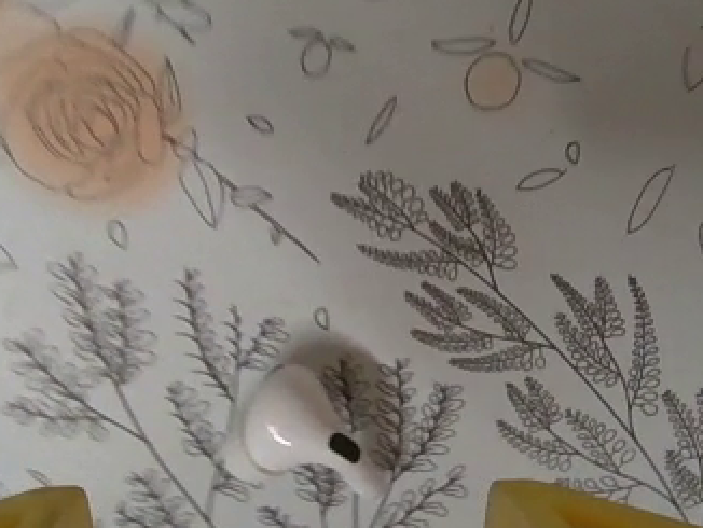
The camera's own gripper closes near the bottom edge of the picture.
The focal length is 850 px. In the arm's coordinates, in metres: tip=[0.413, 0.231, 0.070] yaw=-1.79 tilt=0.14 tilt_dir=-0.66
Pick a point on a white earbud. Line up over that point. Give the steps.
White earbud: at (285, 429)
Spot straight below the gripper: (265, 313)
Gap right in the picture: about 0.002 m
Gap up in the picture: about -0.015 m
Picture right, in the arm's axes = (cos(yaw), sin(yaw)) = (cos(-1.79), sin(-1.79)) = (-0.217, -0.976)
Picture up, in the arm's axes = (-sin(yaw), cos(yaw)) = (0.976, -0.217)
Move = gap right * picture right + gap up * picture up = 0.002 * (-0.217, -0.976) + (-0.015) * (0.976, -0.217) = (-0.015, 0.001) m
New position = tip + move = (0.413, 0.231) + (-0.015, 0.001) = (0.398, 0.232) m
Distance to move = sqrt((-0.015)^2 + 0.001^2) = 0.015 m
Lined up to begin with (within 0.02 m)? 0.015 < 0.02, so yes
